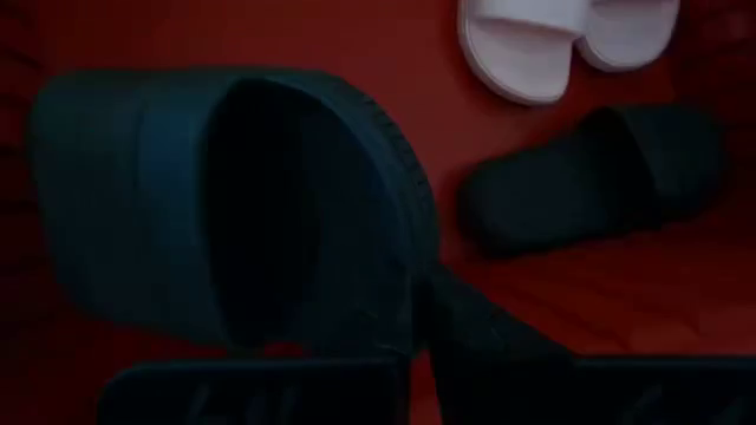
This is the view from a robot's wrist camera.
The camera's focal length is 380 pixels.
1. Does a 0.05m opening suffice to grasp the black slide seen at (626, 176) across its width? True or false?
False
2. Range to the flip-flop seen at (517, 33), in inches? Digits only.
11.9
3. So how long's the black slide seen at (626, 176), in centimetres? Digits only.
21.4
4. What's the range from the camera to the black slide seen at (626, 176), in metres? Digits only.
0.306
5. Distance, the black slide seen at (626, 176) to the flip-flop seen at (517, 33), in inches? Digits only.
5.7
